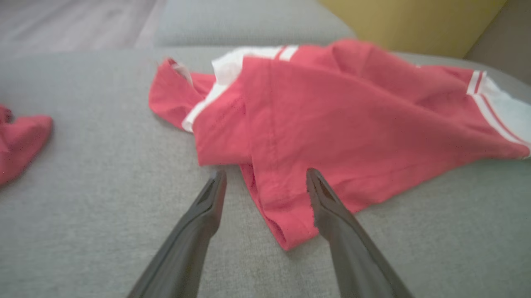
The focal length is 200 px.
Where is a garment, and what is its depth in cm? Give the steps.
Location: (332, 124)
Edges: (330, 44), (355, 212)
Size in the image = √((355 - 330)² + (212 - 44)²) = 170 px
True size ≈ 11.7 cm
Distance from the camera = focal length · true size / size in the image = 200 · 11.7 / 170 = 13.8 cm
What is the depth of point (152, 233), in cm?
12.9
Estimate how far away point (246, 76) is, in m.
0.128
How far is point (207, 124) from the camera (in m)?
0.133
